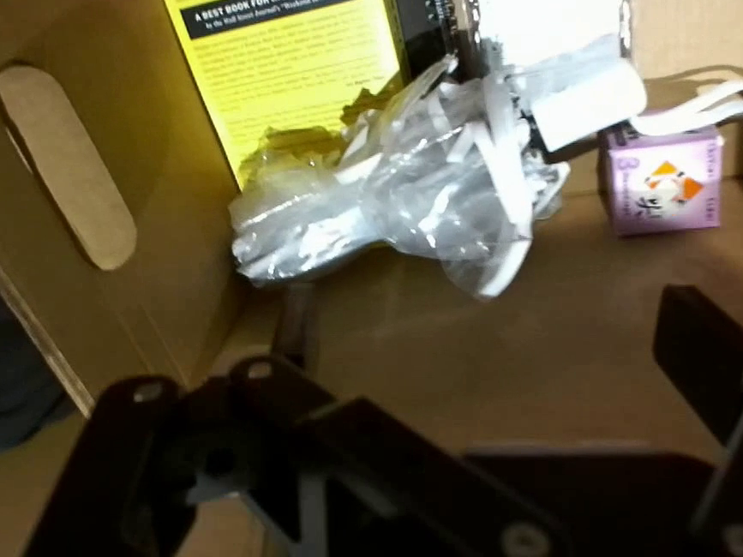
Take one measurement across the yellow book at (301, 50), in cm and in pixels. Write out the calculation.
Real size ~ 14.3 cm
Edge pixels: (197, 83), (395, 22)
Size in pixels = sqrt((395 - 197)**2 + (83 - 22)**2) = 207 px
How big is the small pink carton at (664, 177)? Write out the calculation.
Real size ~ 6.3 cm
Edge pixels: (663, 231), (665, 136)
Size in pixels = sqrt((665 - 663)**2 + (231 - 136)**2) = 95 px
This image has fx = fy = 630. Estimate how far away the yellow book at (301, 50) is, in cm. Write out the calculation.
Depth = focal length * real size / size in pixels = 630 * 14.3 / 207 = 43.5 cm
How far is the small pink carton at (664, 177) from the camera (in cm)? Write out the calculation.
Depth = focal length * real size / size in pixels = 630 * 6.3 / 95 = 41.8 cm
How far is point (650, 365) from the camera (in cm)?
32.7
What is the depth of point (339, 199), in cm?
40.2
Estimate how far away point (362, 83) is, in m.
0.420
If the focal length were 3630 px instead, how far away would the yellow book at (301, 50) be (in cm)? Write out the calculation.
Depth = focal length * real size / size in pixels = 3630 * 14.3 / 207 = 250.8 cm
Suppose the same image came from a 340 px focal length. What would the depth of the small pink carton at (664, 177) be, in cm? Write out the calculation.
Depth = focal length * real size / size in pixels = 340 * 6.3 / 95 = 22.5 cm
